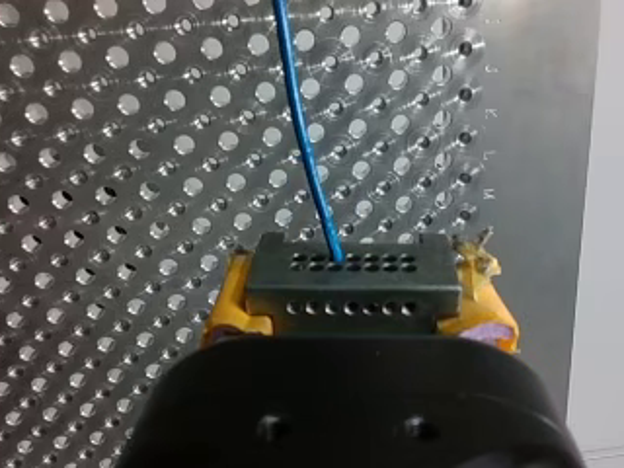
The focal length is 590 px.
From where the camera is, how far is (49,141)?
0.276m

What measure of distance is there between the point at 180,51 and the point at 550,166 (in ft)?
0.648

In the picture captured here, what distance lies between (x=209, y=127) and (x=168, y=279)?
0.285ft

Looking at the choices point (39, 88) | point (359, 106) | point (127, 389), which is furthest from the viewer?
point (127, 389)

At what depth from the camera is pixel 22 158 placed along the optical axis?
0.278 meters

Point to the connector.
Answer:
[350, 273]

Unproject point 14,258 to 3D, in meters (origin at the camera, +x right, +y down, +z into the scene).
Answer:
(-0.144, 0.012, 0.298)

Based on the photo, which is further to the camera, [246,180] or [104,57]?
[246,180]

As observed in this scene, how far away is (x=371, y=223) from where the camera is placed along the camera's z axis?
1.054ft

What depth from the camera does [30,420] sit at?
1.110 ft

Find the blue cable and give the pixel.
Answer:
(305, 125)

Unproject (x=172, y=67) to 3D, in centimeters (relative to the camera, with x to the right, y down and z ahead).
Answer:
(-6.4, -7.7, 28.0)

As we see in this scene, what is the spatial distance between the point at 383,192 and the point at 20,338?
0.204 meters

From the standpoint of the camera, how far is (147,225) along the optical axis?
30.7cm

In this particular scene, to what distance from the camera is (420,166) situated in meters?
0.310

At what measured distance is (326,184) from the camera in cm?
31.2

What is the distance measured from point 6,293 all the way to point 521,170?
27.2 centimetres

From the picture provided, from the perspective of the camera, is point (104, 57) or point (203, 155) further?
point (203, 155)

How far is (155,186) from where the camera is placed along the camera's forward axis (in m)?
0.301
